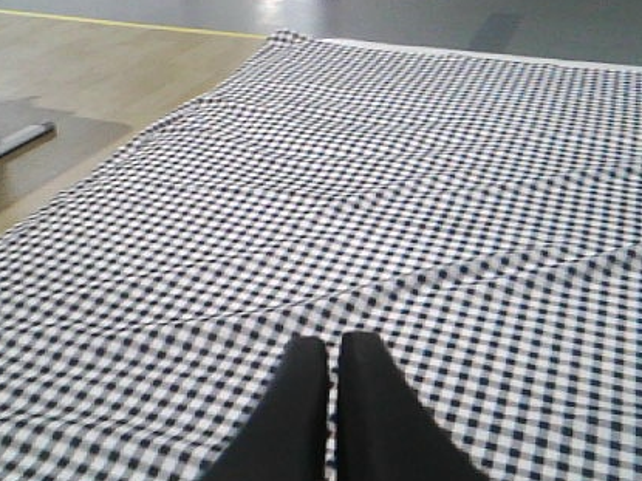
| distant one of the surface at 2,237, the surface at 118,124 | The surface at 118,124 |
| distant one of the surface at 166,139, the surface at 566,365 | The surface at 166,139 |
| distant one of the surface at 303,220, the surface at 133,70 | The surface at 133,70 |
| depth to the surface at 368,225 | 41.3 inches |
